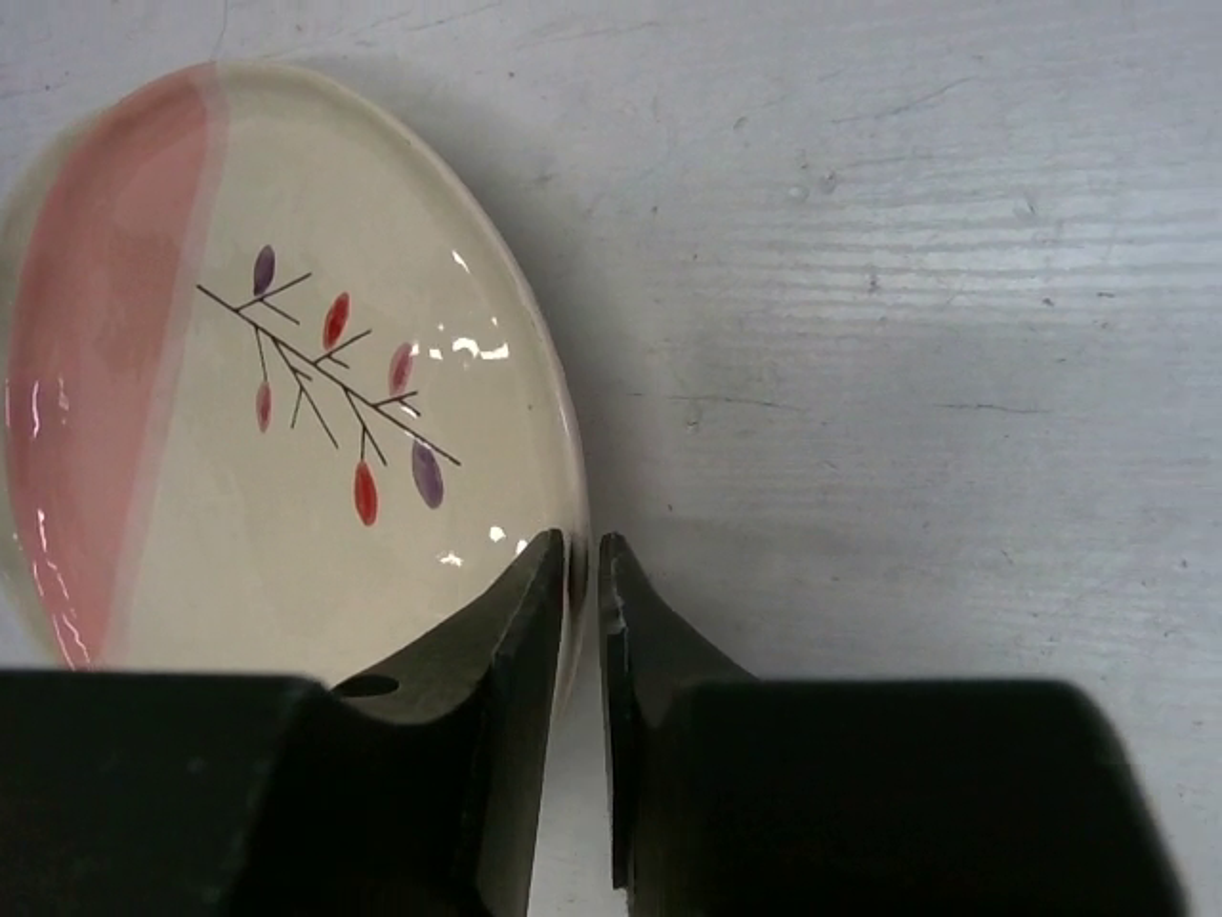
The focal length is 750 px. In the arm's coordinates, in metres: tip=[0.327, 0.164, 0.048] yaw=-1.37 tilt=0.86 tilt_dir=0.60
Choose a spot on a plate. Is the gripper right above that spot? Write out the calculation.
Plate: pixel (291, 428)
Spot straight below the gripper: (642, 525)
Gap right in the image ≈ -0.086 m
Gap up in the image ≈ 0.023 m
Image right, in the arm's axes = (cos(yaw), sin(yaw)) = (cos(-1.37), sin(-1.37)) = (0.199, -0.980)
Image up, in the arm's axes = (-sin(yaw), cos(yaw)) = (0.980, 0.199)
Move = gap right × image right + gap up × image up = -0.086 × (0.199, -0.980) + 0.023 × (0.980, 0.199) = (0.005, 0.089) m
New position = tip + move = (0.327, 0.164) + (0.005, 0.089) = (0.332, 0.253) m
Distance to move = √(0.005² + 0.089²) = 0.089 m
Lined up (within 0.02 m)? 0.089 ≥ 0.02, so no
